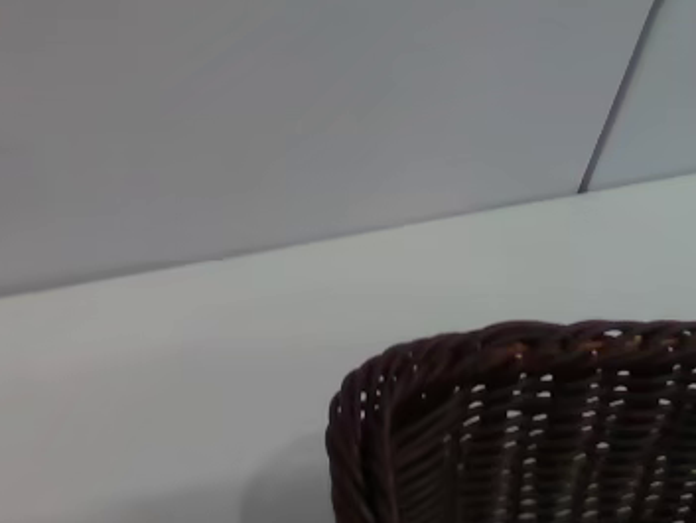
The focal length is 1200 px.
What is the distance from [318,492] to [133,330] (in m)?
0.10

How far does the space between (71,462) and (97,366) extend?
4.4 cm

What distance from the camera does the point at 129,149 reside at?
43.9 centimetres

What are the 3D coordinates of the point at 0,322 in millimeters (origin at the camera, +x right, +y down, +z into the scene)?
(-135, 24, 460)

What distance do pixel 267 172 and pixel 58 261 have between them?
0.296 ft

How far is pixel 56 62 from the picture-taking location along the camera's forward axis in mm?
396

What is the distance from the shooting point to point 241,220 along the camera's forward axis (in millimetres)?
493

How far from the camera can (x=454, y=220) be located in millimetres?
541

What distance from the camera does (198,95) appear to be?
43.3 cm

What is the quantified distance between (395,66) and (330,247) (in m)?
0.09

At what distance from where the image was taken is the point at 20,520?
401 mm

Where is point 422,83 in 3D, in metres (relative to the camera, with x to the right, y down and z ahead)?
(0.029, -0.070, 0.474)

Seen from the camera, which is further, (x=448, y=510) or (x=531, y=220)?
(x=531, y=220)

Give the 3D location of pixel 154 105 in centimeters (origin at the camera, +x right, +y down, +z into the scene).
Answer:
(-7.0, -5.6, 42.9)

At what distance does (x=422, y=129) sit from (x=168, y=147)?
0.359ft

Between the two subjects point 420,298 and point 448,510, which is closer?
point 448,510

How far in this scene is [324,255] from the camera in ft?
1.68

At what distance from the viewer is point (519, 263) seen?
1.729ft

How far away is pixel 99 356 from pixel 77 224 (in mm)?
52

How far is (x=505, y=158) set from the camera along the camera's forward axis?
52.9 cm
